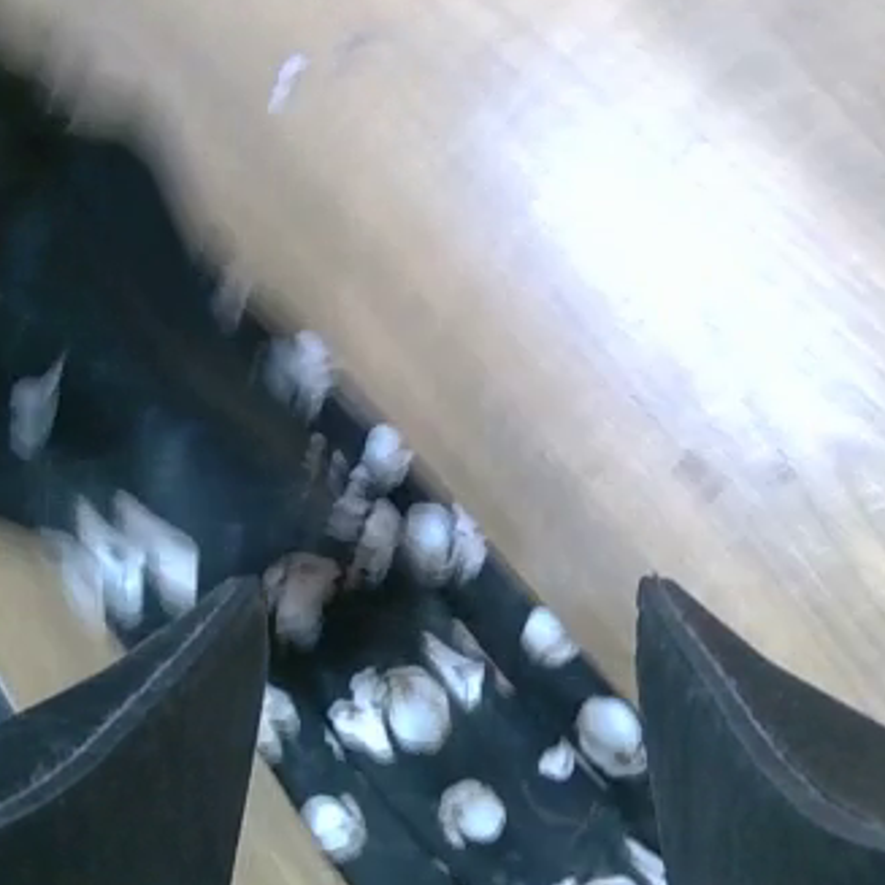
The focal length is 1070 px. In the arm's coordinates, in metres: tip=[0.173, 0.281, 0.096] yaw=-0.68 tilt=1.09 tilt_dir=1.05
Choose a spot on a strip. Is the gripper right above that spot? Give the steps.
Strip: at (458, 815)
Where the gripper would land: (572, 626)
Error right in the image ~ -0.023 m
Error up in the image ~ -0.037 m
Image right, in the arm's axes = (cos(yaw), sin(yaw)) = (cos(-0.68), sin(-0.68)) = (0.778, -0.629)
Image up, in the arm's axes = (-sin(yaw), cos(yaw)) = (0.629, 0.778)
Move = error right * image right + error up * image up = -0.023 * (0.778, -0.629) + (-0.037) * (0.629, 0.778) = (-0.041, -0.014) m
New position = tip + move = (0.173, 0.281) + (-0.041, -0.014) = (0.132, 0.267) m
Length of the move = sqrt((-0.041)**2 + (-0.014)**2) = 0.043 m
Lined up (within 0.02 m)? 0.043 >= 0.02, so no
